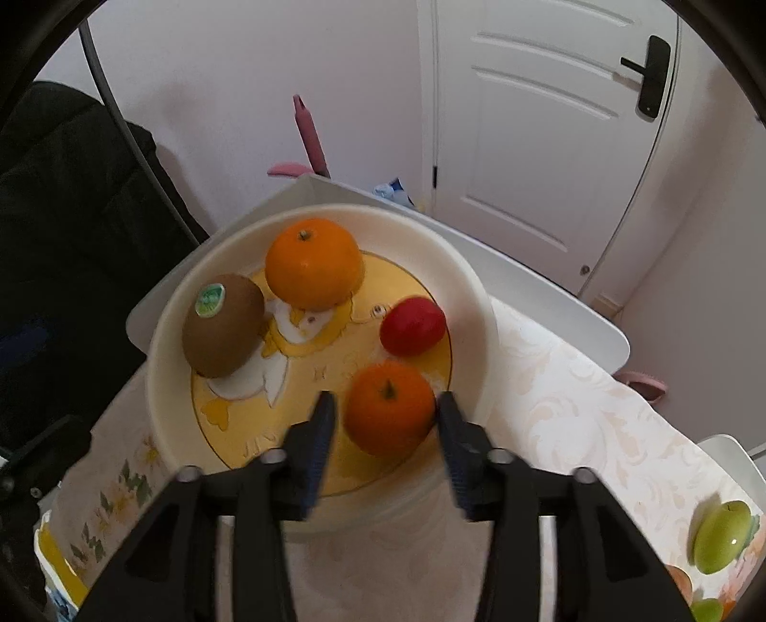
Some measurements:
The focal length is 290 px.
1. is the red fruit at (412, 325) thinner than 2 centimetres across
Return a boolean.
false
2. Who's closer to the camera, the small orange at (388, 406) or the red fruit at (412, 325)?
the small orange
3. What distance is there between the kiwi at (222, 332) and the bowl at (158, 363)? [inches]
approximately 2.1 inches
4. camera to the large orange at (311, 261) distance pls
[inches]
approximately 5.9 inches
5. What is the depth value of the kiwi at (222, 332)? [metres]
approximately 0.139 metres
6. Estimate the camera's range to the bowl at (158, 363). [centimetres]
approximately 13.6 centimetres
